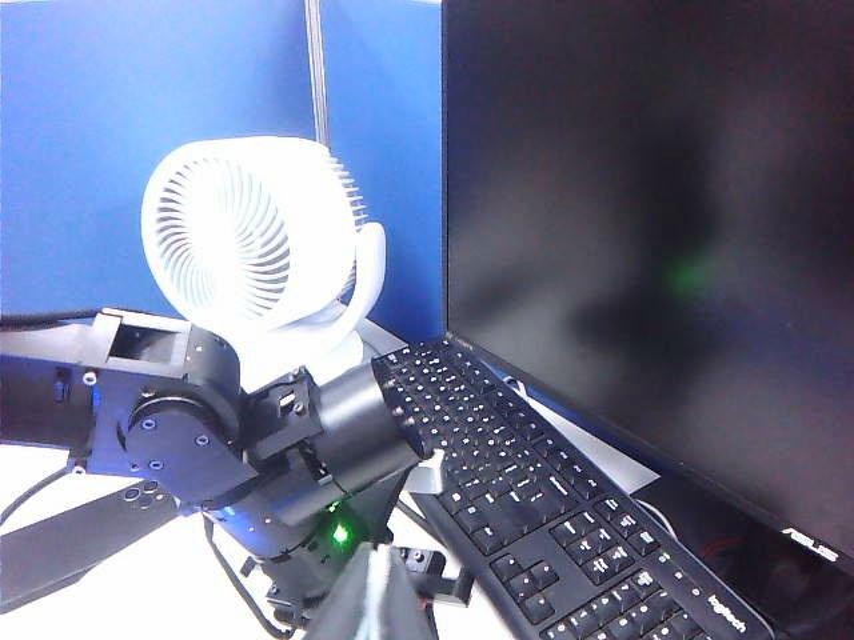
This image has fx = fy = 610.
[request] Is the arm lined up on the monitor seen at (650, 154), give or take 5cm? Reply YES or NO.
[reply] NO.
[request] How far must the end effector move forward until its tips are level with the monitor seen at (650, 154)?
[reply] Around 0.275m.
